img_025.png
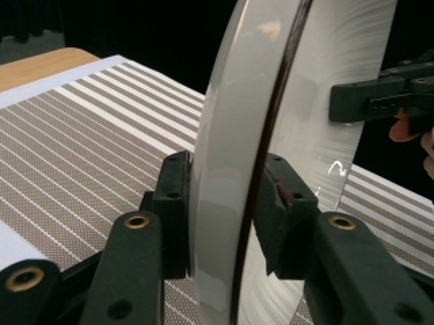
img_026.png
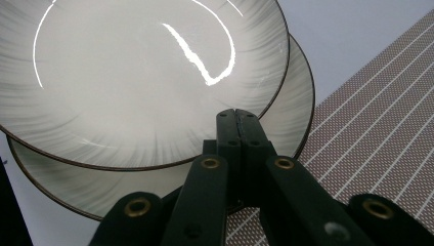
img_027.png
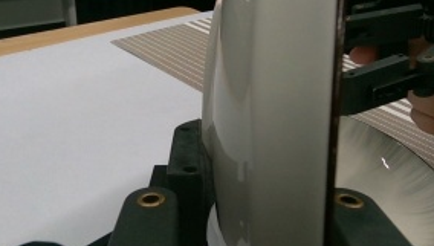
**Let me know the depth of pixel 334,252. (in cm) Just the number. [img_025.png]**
6.4

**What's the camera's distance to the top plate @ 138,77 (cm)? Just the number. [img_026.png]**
17.4

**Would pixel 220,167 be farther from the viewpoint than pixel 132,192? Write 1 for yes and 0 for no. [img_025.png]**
0

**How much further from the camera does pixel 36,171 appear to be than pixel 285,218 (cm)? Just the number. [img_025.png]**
17.5

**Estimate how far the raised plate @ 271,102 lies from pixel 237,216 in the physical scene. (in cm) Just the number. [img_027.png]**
2.5

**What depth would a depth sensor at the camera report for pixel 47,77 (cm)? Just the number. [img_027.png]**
35.7

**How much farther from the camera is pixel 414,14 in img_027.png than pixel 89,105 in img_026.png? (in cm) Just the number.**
5.2

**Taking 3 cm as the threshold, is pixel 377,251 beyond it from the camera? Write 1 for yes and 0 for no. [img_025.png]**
1

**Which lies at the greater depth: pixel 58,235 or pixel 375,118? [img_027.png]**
pixel 375,118

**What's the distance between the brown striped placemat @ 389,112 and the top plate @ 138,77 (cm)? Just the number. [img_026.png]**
19.6

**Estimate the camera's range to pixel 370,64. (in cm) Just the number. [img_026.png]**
19.6

